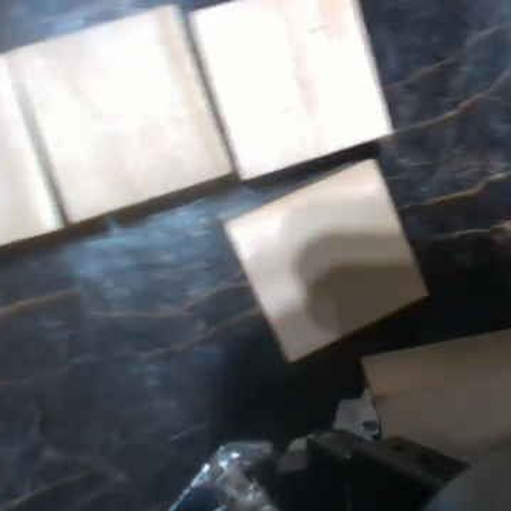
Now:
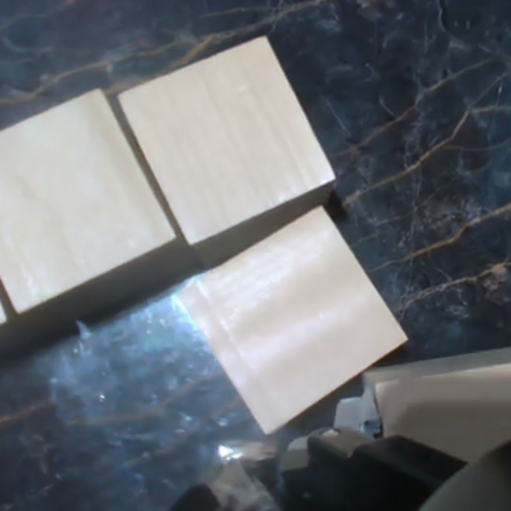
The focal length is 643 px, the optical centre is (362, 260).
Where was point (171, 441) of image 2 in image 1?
[187, 342]
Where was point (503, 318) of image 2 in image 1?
[503, 271]
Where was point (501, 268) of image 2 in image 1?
out of view
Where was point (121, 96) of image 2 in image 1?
[196, 14]
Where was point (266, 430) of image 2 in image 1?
[290, 357]
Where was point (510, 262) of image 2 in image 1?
out of view
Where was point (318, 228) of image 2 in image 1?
[366, 180]
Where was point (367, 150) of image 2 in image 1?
[412, 88]
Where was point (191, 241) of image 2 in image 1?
[244, 175]
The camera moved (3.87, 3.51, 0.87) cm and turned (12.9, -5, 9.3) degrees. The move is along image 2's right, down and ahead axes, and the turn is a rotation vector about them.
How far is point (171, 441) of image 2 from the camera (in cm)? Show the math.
Match in image 1: (187, 342)
Lens distortion: small
Without the rotation = (187, 342) rotated by (-12.9, 5, -9.3) degrees = (265, 517)
Parallax in x = 265 - 171 = 94 px
Pixels from centre = 265 - 362 = -97 px
Depth = (focal length × move right - pixels from centre × move ahead) / parallax = (643 × 3.87 - (-97) × 0.87) / 94 = (2488.41 - (-84.39)) / 94 = 2572.8 / 94 = 27.4 cm
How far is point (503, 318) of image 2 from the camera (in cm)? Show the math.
Match in image 1: (503, 271)
Lens distortion: small
Without the rotation = (503, 271) rotated by (-12.9, 5, -9.3) degrees = (580, 391)
Parallax in x = 580 - 503 = 77 px
Pixels from centre = 580 - 362 = 218 px
Depth = (focal length × move right - pixels from centre × move ahead) / parallax = (643 × 3.87 - 218 × 0.87) / 77 = (2488.41 - 189.66) / 77 = 2298.75 / 77 = 29.9 cm
